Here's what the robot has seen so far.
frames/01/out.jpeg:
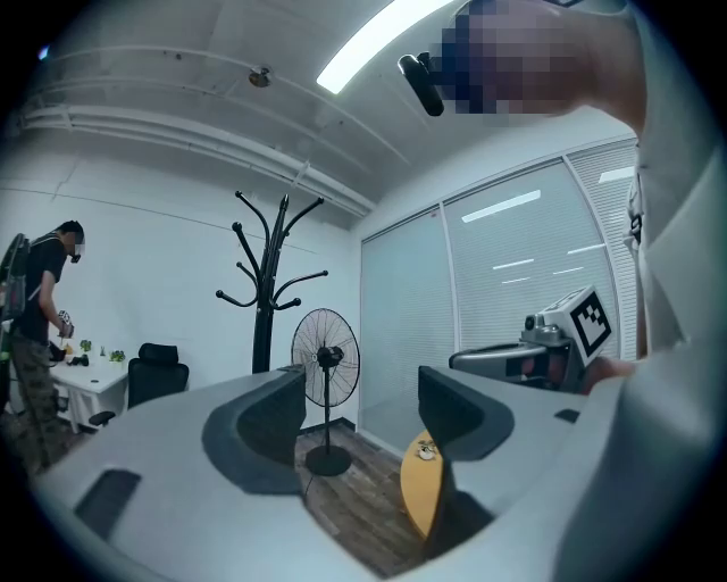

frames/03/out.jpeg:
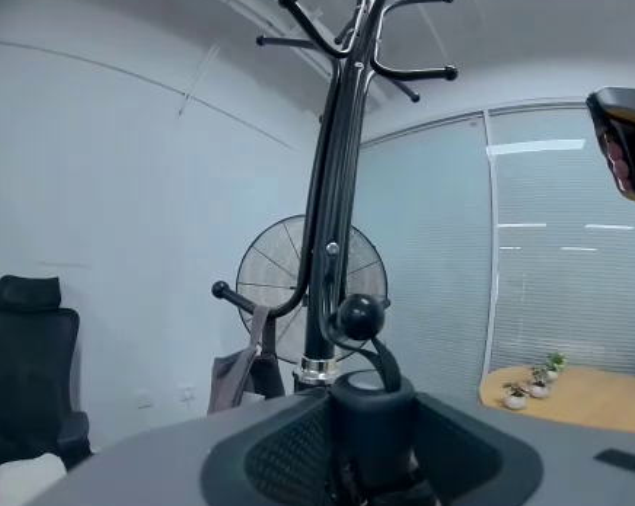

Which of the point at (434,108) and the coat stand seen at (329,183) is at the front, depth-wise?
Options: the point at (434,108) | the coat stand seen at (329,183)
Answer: the coat stand seen at (329,183)
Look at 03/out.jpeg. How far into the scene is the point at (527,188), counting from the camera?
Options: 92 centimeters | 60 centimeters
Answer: 92 centimeters
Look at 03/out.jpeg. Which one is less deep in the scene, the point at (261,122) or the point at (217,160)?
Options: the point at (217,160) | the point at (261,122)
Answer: the point at (217,160)
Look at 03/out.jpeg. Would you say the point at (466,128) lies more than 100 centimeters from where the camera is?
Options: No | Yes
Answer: Yes
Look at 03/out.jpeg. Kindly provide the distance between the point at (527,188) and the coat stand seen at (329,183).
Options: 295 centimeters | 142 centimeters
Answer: 142 centimeters
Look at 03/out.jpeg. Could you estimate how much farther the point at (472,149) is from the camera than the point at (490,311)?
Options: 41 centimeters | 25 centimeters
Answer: 25 centimeters
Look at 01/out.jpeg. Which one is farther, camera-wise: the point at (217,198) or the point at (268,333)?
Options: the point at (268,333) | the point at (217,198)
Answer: the point at (217,198)
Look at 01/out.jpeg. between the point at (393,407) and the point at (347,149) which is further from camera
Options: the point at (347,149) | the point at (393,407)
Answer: the point at (347,149)
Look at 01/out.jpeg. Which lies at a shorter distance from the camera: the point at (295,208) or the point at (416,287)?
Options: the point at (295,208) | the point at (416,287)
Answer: the point at (416,287)
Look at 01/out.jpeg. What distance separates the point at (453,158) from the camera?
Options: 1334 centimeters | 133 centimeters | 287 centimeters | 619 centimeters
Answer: 133 centimeters
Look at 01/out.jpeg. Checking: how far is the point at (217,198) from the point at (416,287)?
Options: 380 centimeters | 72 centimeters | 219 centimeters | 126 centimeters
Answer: 219 centimeters
